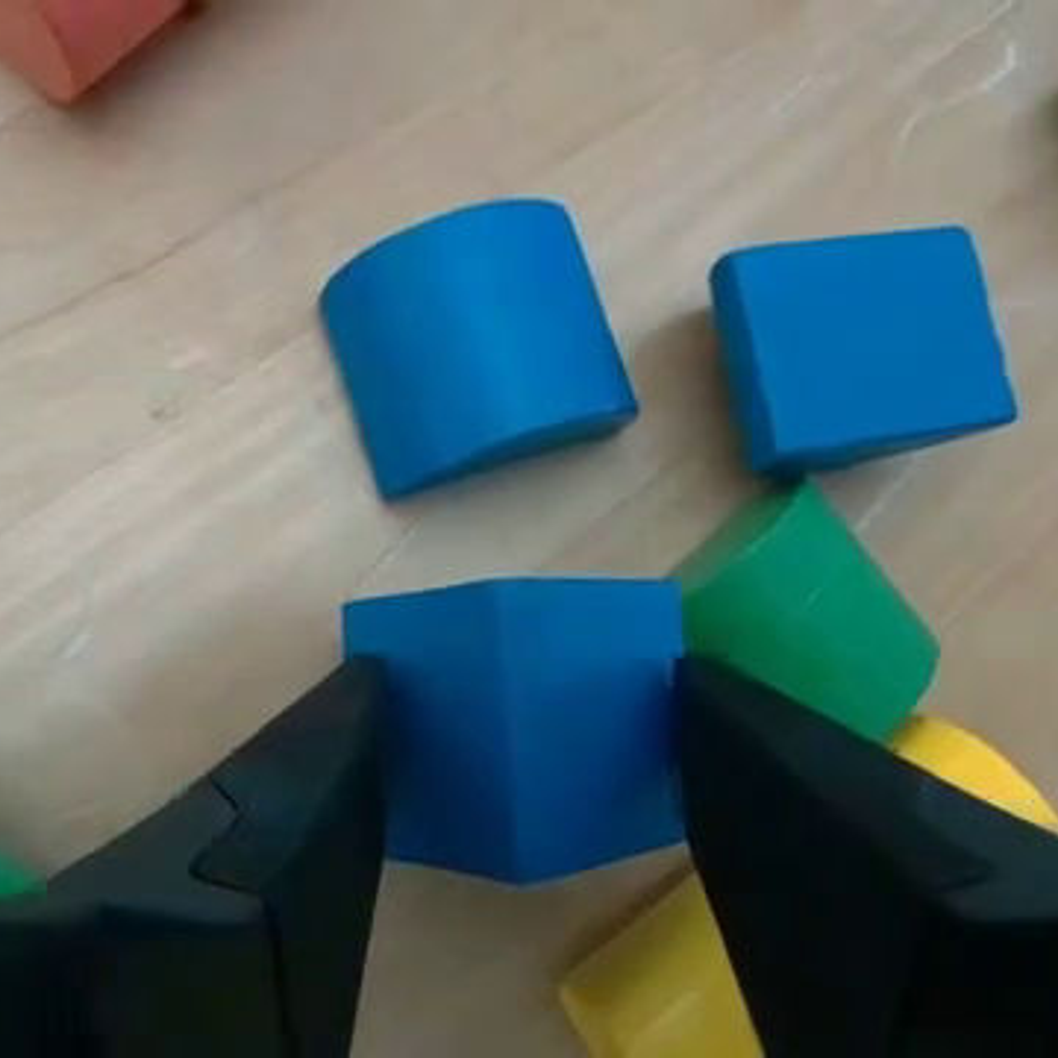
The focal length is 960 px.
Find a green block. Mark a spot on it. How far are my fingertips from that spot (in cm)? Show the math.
Where the fingertips would meet: at (519, 705), depth ~ 11.0 cm
Green block: at (812, 612), depth ~ 11.6 cm
Forward = object depth - fingertip depth = 11.6 - 11.0 = 0.6 cm
Right of the fingertips ~ 3.6 cm
Down from the fingertips ~ -1.0 cm
Distance = sqrt(forward**2 + right**2 + down**2) = sqrt(0.6**2 + 3.6**2 + (-1.0)**2) = 3.8 cm
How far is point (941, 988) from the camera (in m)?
0.055
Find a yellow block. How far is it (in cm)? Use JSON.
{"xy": [662, 985], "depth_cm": 11.1}
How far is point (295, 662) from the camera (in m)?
0.113
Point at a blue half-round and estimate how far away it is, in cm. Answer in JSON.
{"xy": [477, 336], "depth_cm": 10.9}
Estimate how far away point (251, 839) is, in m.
0.064
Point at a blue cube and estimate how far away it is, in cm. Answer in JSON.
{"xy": [509, 721], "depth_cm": 9.2}
